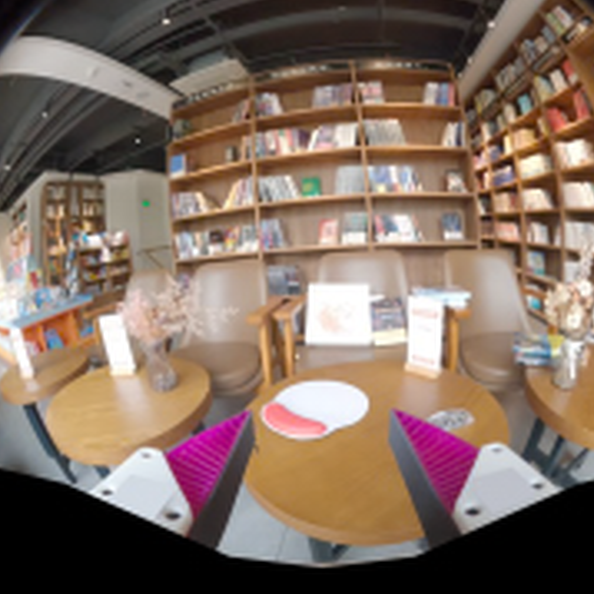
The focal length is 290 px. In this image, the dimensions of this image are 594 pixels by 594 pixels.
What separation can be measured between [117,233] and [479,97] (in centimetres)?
701.3

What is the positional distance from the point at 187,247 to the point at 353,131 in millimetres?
1774

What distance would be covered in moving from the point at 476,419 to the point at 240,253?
2.26 meters

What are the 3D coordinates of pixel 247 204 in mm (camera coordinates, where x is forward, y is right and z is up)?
(2320, -423, 773)

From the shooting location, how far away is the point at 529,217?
8.022ft

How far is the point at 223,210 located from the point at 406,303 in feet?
5.71

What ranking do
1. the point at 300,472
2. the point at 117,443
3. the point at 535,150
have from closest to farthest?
1. the point at 300,472
2. the point at 117,443
3. the point at 535,150

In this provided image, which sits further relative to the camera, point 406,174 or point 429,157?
point 429,157

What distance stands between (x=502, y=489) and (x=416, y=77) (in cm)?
275.6

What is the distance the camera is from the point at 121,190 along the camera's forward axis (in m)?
5.41

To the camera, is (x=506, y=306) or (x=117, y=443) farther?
(x=506, y=306)

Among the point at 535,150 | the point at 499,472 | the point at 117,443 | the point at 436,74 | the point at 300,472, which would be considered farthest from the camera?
the point at 535,150

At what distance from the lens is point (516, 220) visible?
114.03 inches

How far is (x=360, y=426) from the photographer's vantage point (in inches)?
22.36

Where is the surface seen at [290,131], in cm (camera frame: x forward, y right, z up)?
(208.9, -7.9, 134.8)

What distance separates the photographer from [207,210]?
95.87 inches

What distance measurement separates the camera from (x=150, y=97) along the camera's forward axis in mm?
2816

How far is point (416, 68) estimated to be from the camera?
5.523ft

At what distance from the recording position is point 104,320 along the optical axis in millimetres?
863

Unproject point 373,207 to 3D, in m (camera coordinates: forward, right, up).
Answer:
(2.342, 0.640, 0.771)

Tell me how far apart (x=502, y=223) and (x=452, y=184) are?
1777 mm

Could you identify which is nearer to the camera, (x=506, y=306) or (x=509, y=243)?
(x=506, y=306)

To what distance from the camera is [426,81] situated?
1.79 metres
